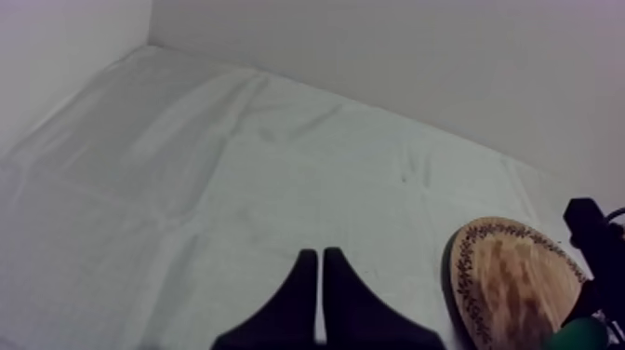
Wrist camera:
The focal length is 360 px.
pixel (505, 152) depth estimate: 0.716 metres
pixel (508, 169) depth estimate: 0.663 metres
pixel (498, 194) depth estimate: 0.580 metres
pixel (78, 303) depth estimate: 0.248 metres
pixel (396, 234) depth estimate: 0.429 metres
